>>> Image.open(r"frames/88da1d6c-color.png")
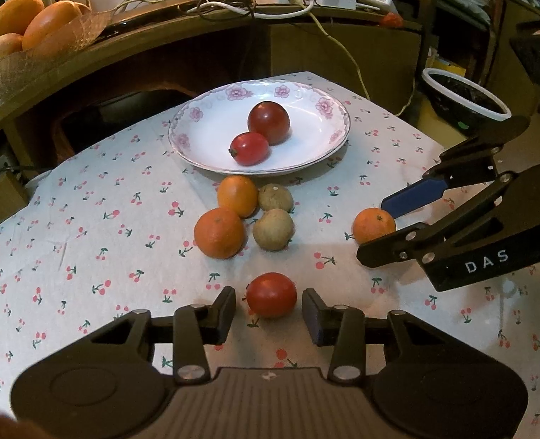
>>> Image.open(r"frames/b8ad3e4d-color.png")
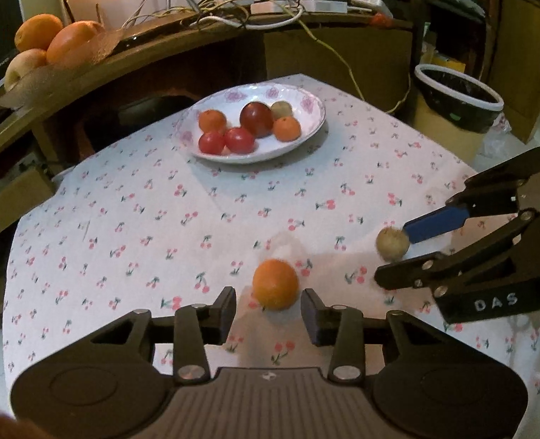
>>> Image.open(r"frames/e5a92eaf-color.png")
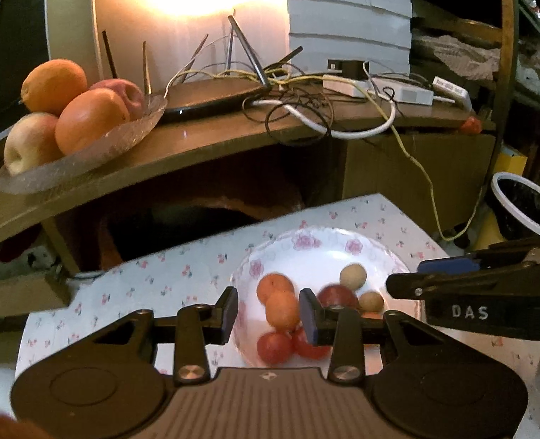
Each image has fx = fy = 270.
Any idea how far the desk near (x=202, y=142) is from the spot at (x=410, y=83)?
Straight line: 49.9 centimeters.
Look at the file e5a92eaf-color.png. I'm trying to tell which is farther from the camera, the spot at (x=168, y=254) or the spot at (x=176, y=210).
That would be the spot at (x=176, y=210).
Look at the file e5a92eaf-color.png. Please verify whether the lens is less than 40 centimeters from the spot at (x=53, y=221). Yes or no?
Yes
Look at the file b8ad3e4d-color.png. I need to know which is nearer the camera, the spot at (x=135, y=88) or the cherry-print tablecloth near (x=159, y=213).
It looks like the cherry-print tablecloth near (x=159, y=213) is nearer.
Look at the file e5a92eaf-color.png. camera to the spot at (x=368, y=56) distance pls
58.7 centimeters or so.
